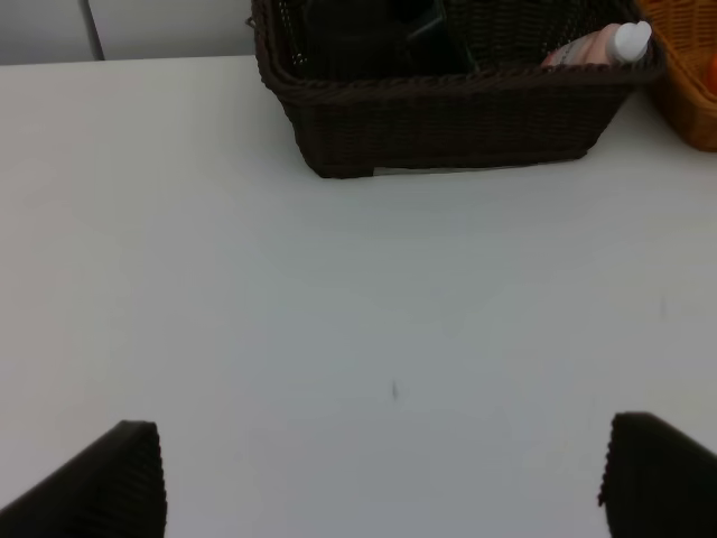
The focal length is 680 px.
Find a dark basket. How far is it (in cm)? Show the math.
Pixel: (513, 112)
Edges: (270, 89), (632, 89)
Size in pixels = 632 - 270 = 362 px
Real size: about 25.5 cm
Distance = focal length * real size / size in pixels = 680 * 25.5 / 362 = 47.9 cm
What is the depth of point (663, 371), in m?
0.44
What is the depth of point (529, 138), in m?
0.52
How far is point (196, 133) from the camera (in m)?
0.56
